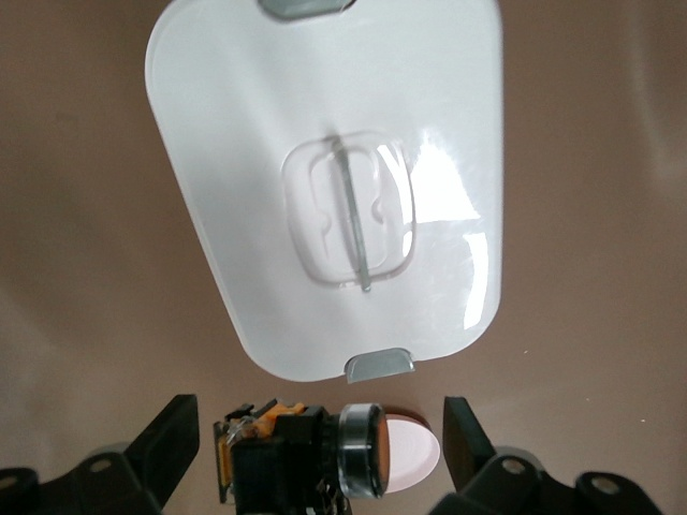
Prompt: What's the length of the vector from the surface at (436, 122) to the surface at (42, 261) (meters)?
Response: Approximately 0.469 m.

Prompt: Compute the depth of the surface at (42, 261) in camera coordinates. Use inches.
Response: Roughly 18.9 in.

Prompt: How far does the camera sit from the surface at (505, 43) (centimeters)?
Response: Its depth is about 40.9 cm.

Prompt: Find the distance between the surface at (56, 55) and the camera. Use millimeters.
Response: About 386 mm from the camera.

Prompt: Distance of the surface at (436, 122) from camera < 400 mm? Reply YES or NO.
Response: YES

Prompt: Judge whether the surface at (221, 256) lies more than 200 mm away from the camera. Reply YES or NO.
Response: YES

